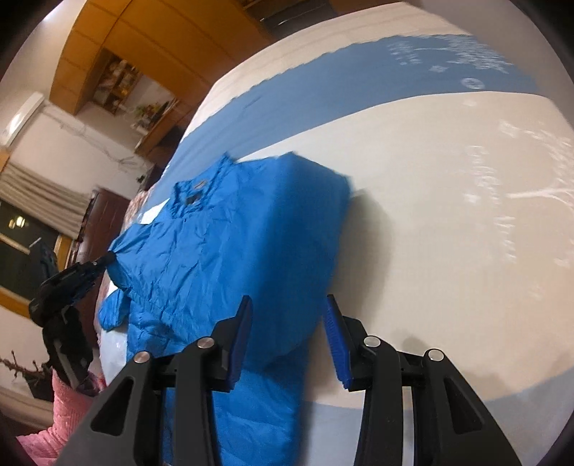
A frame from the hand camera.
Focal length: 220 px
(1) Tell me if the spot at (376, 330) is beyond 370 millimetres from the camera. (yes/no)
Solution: No.
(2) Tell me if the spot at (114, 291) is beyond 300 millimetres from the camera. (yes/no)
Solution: Yes.
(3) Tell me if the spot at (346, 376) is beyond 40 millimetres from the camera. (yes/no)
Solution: Yes.
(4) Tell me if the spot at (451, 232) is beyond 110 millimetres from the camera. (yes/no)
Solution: Yes.
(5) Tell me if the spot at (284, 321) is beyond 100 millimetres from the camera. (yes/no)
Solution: Yes.
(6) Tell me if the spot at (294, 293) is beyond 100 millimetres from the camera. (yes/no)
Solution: Yes.
